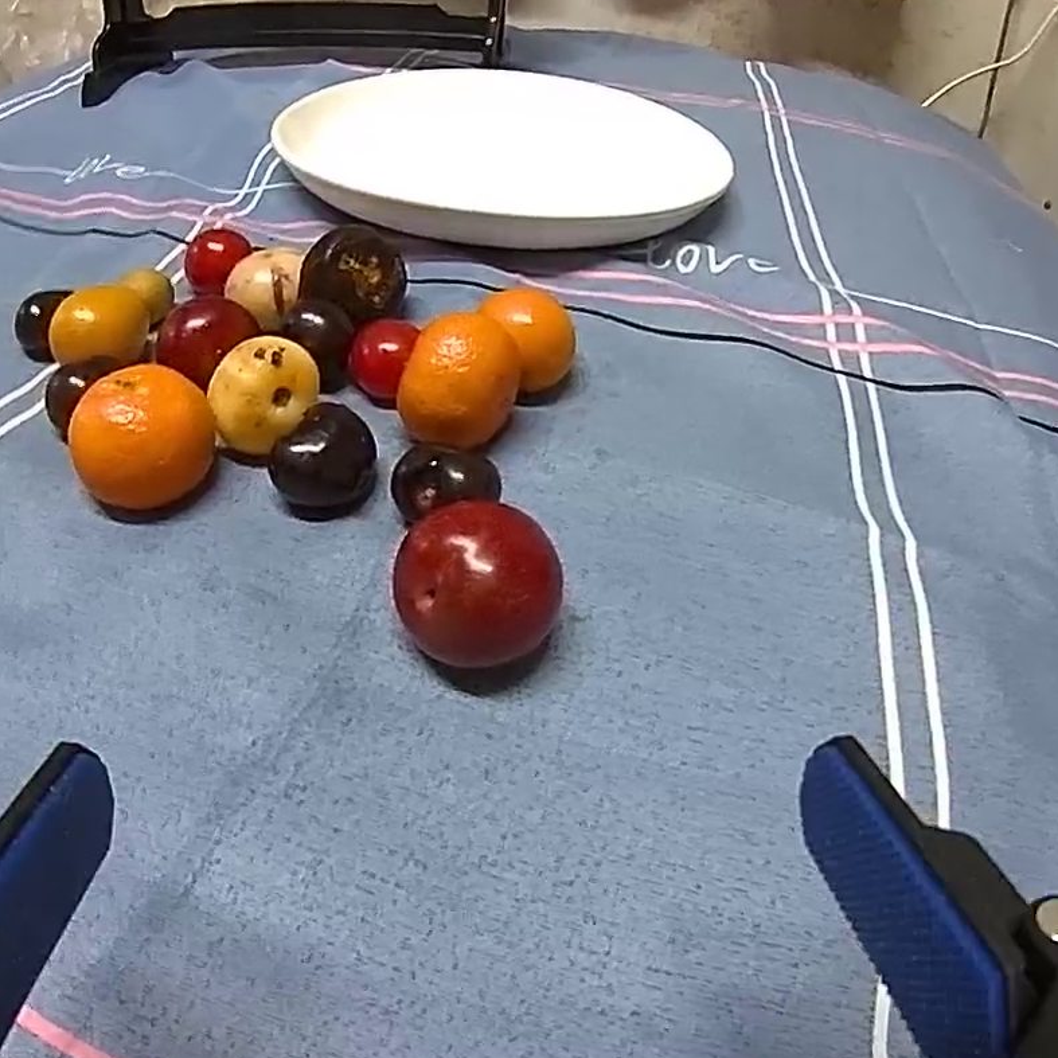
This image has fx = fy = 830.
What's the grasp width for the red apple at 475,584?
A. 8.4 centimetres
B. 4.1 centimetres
B
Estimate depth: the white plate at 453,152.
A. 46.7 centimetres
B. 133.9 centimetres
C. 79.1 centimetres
A
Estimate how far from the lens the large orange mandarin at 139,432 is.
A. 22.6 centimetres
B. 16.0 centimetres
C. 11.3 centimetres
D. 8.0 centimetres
A
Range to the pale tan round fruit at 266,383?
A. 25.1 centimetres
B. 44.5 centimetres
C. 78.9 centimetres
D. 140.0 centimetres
A
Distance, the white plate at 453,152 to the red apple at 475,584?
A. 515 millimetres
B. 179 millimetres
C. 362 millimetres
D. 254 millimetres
C
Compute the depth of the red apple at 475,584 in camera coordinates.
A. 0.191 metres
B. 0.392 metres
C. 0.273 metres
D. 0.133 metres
A
